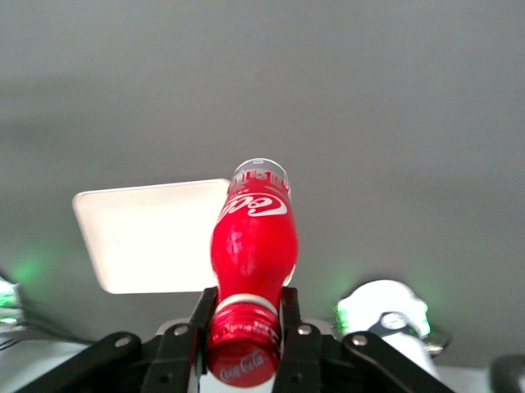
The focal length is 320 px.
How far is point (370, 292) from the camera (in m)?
0.681
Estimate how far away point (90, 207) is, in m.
0.708
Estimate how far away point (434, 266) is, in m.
0.675
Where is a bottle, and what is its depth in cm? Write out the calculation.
Location: (254, 237)
Edge pixels: (215, 271), (291, 274)
Span in pixels = √((291 − 215)² + (274 − 271)²) = 76 px
Actual span ≈ 3.5 cm
Depth = focal length × actual span ÷ span in pixels = 320 × 3.5 ÷ 76 = 14.7 cm
